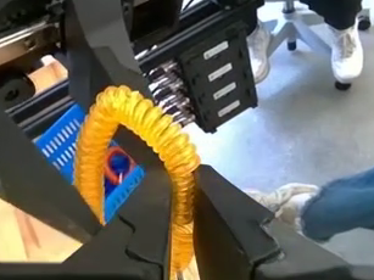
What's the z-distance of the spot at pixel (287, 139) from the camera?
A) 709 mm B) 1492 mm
B)

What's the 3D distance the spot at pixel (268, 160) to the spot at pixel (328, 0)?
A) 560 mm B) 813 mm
A)

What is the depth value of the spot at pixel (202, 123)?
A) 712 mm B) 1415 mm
A)

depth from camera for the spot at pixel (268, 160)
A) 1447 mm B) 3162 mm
A)

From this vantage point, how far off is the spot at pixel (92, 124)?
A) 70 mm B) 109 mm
B)

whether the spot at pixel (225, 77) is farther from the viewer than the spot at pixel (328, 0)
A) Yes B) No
B)

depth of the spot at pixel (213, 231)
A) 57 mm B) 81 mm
B)

